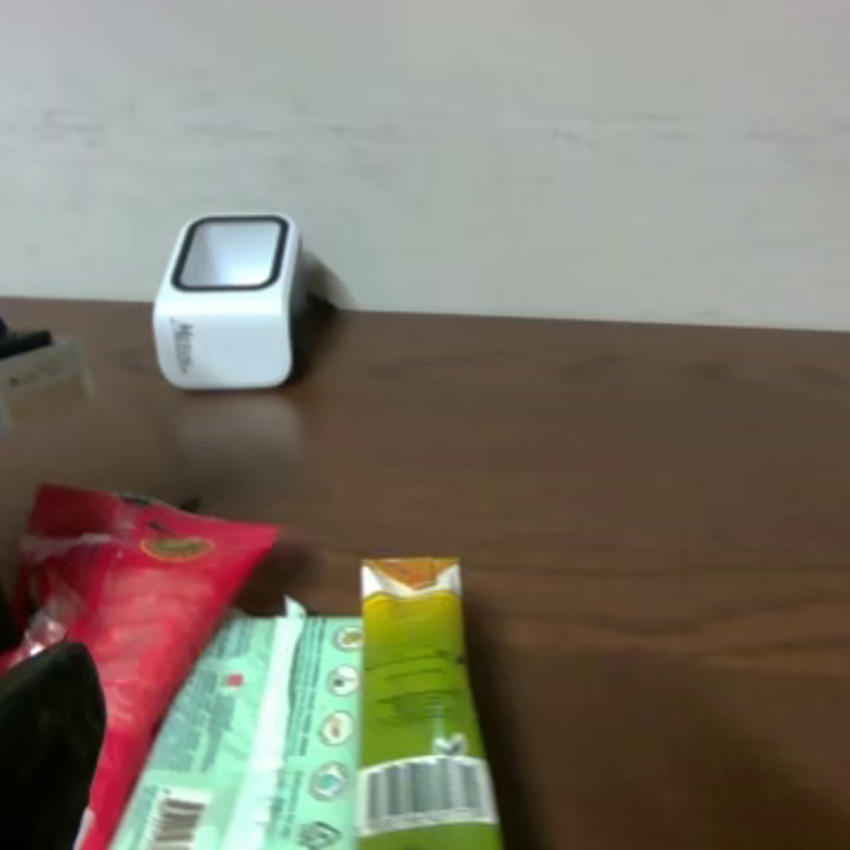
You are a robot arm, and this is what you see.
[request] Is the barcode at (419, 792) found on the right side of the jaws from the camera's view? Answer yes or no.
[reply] no
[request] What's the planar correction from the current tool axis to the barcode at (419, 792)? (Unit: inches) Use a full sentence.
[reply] To center the barcode at (419, 792) on the tool axis, the gripper moves 0.6in to the left and 4.0in down.
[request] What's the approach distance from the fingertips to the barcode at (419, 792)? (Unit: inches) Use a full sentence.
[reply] Moving straight along its axis, the tool tip reaches the level of the barcode at (419, 792) after 2.8in.
